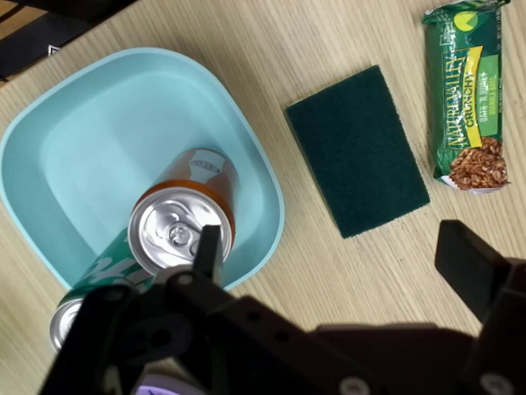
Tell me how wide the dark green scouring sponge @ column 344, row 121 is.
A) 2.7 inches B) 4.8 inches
A
